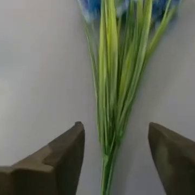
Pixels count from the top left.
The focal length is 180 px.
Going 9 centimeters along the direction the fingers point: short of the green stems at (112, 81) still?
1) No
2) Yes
1
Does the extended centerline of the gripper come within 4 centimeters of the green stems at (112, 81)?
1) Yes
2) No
1
